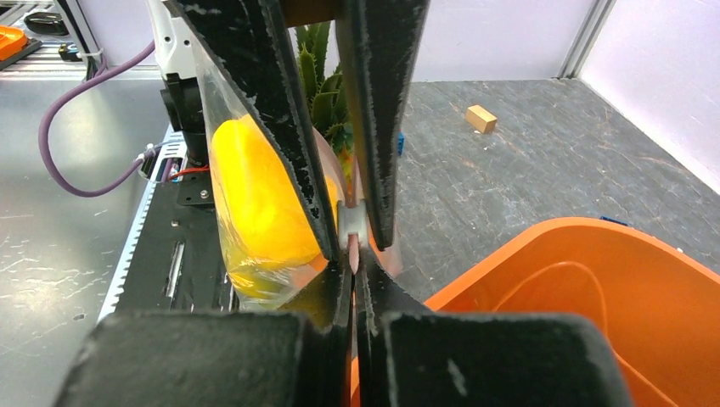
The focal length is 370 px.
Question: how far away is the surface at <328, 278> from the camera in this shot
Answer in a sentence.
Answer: The surface at <328, 278> appears at a camera distance of 4.0 in.

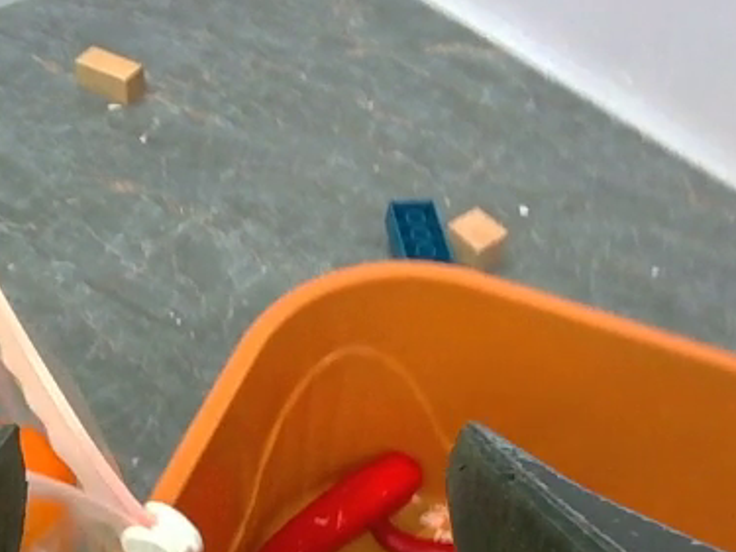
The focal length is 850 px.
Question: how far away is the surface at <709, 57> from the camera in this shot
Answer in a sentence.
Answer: The surface at <709, 57> appears at a camera distance of 27.3 in.

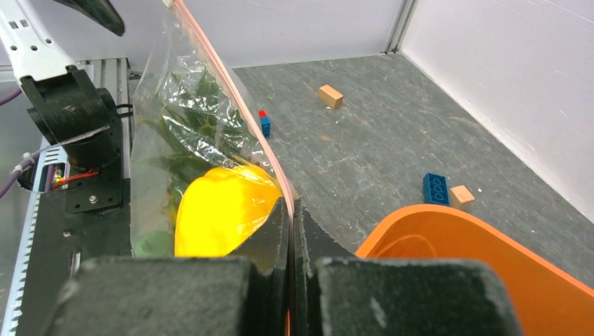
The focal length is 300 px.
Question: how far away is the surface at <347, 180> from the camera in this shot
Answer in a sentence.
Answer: The surface at <347, 180> appears at a camera distance of 20.1 in.

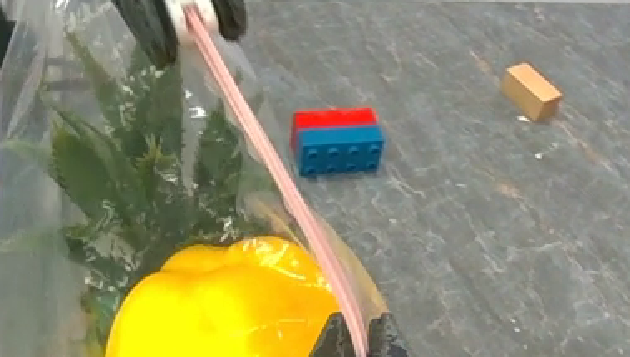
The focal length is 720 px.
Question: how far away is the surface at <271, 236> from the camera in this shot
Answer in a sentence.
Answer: The surface at <271, 236> appears at a camera distance of 7.1 in.

